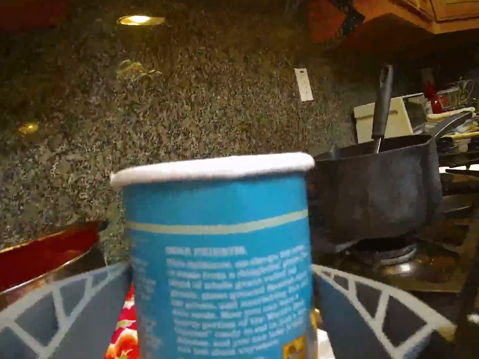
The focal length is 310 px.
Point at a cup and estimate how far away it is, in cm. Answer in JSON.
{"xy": [220, 331], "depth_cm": 9.0}
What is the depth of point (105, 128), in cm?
57.7
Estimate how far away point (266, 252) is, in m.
0.093
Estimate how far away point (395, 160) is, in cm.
29.9
